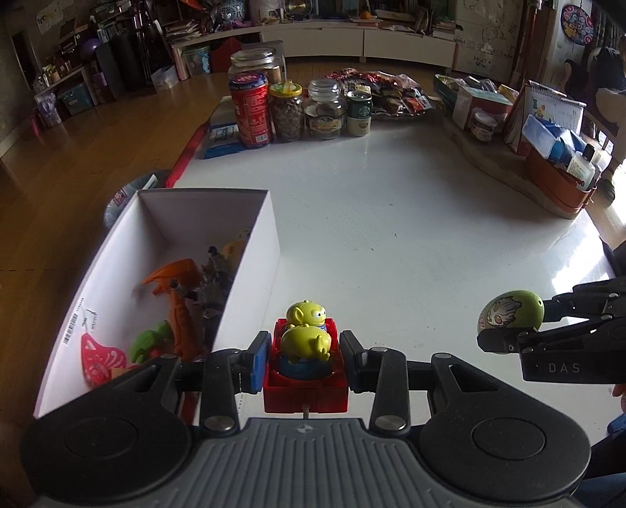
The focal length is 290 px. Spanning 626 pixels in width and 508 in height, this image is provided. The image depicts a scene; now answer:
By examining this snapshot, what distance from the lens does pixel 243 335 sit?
293 mm

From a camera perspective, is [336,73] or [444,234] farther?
[336,73]

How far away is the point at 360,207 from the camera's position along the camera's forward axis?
0.467m

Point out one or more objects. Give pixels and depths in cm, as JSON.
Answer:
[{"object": "white cardboard box", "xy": [250, 274], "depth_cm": 29.6}]

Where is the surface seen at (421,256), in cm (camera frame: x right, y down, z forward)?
(16.9, -2.1, 40.6)

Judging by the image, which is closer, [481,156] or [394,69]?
[481,156]

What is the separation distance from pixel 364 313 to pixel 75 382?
0.376 metres

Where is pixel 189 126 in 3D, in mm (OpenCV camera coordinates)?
(-615, -761, 1321)

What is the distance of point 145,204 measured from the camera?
36.6 centimetres

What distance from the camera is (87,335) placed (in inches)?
10.72

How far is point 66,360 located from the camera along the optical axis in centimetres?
23.9

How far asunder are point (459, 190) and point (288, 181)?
0.324 meters

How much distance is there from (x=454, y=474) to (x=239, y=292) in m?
0.249

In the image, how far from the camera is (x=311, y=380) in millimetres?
122

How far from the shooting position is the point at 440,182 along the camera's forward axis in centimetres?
49.9

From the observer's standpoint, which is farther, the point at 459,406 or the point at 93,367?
the point at 93,367

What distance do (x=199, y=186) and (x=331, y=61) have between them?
1.917 meters

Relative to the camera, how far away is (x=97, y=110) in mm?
1860
